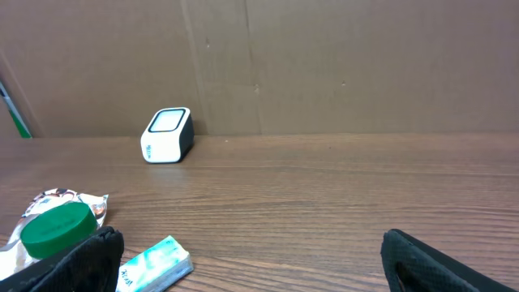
The displacement from the fingertips to the teal snack packet near (157, 268) in the end-effector frame is 11.0 cm left, 17.1 cm down and 13.3 cm forward.
Relative to my fingers, the green-lidded jar near (66, 224) is on my left.
The along-axis distance from the fingertips to the green-lidded jar near (66, 224) works out to 14.8 cm.
